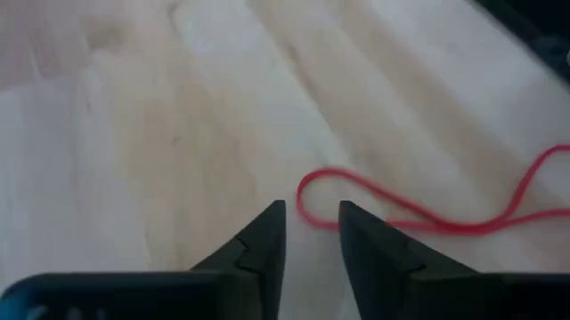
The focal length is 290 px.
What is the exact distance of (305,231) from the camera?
0.380 feet

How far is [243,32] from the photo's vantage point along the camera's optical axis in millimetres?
164

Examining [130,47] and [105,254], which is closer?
[105,254]

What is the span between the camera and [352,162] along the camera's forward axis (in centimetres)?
13.2

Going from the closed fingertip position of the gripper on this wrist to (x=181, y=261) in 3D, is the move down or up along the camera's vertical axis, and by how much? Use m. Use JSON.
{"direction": "down", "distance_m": 0.018}

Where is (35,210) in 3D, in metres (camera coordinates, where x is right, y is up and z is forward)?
(-0.099, -0.019, 0.112)

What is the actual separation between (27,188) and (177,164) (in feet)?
0.195

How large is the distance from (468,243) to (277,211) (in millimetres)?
83

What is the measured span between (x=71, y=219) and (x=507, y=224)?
180 millimetres

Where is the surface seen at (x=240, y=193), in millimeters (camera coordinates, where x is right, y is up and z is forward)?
(-20, -13, 121)

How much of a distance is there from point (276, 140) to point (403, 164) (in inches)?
2.34

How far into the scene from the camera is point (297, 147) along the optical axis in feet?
0.437

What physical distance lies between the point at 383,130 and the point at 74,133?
143 millimetres

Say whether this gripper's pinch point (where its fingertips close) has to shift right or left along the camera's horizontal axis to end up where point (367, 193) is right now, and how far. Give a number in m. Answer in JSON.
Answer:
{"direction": "right", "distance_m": 0.024}

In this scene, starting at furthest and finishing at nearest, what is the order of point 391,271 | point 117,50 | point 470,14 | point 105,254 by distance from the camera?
point 470,14 → point 117,50 → point 105,254 → point 391,271

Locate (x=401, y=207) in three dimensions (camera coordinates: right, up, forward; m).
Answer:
(0.049, -0.019, 0.123)

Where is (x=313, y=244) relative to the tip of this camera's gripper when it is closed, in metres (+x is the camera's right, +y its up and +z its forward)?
(0.000, -0.013, 0.004)

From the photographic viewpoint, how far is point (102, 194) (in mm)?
117

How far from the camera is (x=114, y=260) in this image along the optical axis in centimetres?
10.6

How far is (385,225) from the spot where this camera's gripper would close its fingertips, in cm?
3.2

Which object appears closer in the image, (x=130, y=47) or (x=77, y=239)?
(x=77, y=239)

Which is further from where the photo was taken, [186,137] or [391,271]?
[186,137]

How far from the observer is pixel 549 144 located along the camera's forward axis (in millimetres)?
144

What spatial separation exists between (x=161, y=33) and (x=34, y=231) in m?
0.114

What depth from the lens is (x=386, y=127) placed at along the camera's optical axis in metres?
0.142

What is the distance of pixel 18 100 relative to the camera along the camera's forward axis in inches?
5.25

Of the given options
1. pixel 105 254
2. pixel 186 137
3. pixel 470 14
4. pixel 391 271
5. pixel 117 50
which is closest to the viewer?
pixel 391 271
